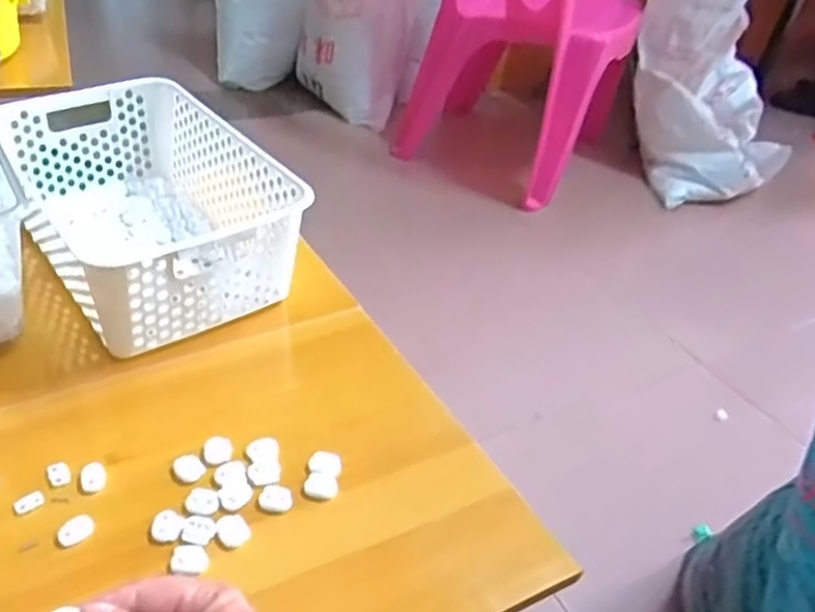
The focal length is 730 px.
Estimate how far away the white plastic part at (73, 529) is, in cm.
48.2
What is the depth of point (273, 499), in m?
0.505
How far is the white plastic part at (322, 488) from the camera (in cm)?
51.9
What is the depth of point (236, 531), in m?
0.485
